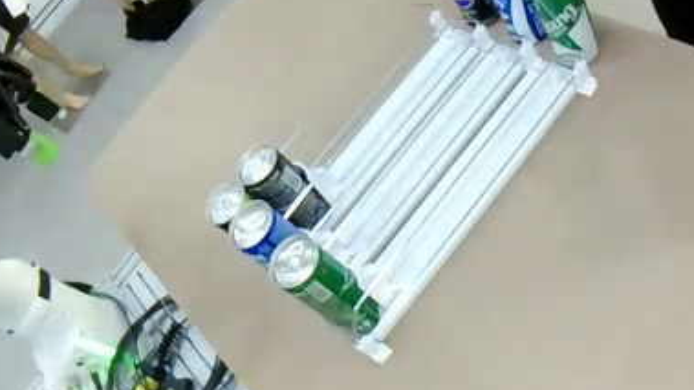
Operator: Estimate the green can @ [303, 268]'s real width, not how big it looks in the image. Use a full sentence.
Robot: The true width of the green can @ [303, 268] is 48 mm.
